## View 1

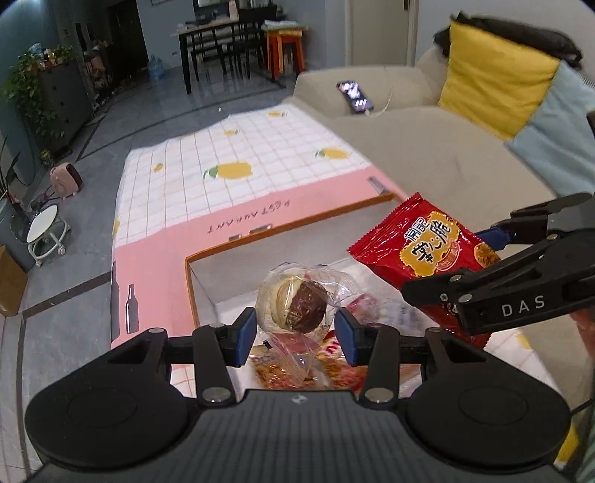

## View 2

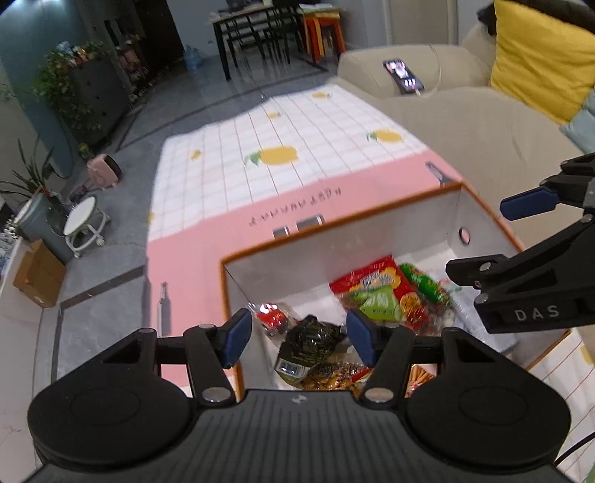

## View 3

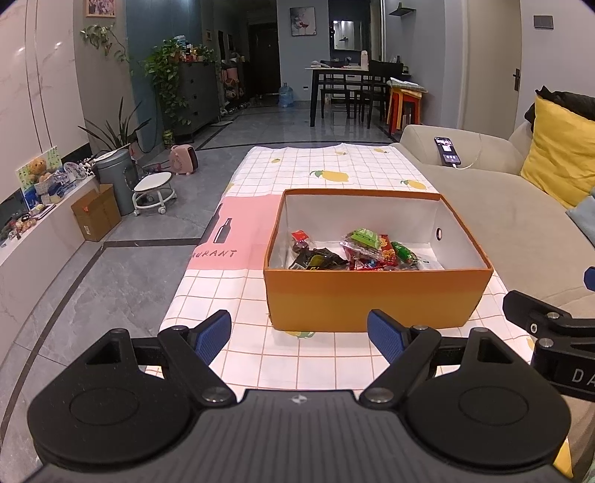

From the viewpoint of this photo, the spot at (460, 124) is 2178 millimetres away.
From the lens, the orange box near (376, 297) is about 330 millimetres away.
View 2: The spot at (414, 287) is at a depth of 312 millimetres.
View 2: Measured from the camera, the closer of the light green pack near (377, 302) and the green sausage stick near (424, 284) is the light green pack.
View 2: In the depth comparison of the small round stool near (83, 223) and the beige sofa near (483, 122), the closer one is the beige sofa.
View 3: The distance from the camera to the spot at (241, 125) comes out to 3454 millimetres.
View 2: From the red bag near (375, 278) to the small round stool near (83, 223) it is 1399 millimetres.
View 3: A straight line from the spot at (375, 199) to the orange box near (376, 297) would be 218 millimetres long.
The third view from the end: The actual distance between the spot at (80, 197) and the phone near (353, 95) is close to 1742 millimetres.
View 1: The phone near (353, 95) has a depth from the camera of 849 millimetres.
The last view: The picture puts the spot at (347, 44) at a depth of 4114 millimetres.
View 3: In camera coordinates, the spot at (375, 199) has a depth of 483 millimetres.
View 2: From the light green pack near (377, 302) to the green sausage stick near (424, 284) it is 86 millimetres.
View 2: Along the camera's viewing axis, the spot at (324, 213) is 450 millimetres out.
